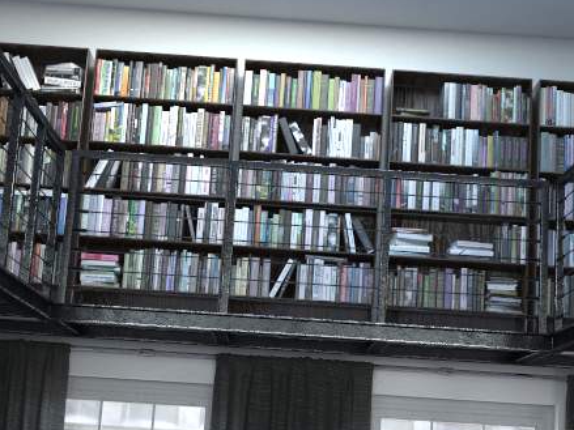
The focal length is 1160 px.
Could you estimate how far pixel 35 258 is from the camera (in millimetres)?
6792

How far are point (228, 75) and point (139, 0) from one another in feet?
2.53

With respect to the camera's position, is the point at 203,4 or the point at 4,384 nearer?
the point at 4,384

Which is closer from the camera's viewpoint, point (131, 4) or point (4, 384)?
point (4, 384)

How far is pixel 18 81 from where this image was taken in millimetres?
5059

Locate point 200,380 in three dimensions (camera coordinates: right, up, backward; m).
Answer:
(-0.51, -0.99, -6.93)

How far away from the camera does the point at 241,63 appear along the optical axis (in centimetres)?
733

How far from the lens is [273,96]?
276 inches

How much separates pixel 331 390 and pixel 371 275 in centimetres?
72

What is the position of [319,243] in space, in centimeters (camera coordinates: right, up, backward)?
(19, -17, -684)

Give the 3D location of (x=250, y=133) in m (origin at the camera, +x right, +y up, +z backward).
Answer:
(-0.22, 0.49, -6.96)

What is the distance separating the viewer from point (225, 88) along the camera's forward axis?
277 inches

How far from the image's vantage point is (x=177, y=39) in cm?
736

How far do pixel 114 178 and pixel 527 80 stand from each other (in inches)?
101

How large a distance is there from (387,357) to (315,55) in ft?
6.42

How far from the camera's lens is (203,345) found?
6969 mm

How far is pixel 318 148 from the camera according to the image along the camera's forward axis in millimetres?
6959

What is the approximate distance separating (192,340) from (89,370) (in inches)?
25.3

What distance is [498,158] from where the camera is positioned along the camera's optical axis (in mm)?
6950

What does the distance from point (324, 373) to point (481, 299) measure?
3.35 ft
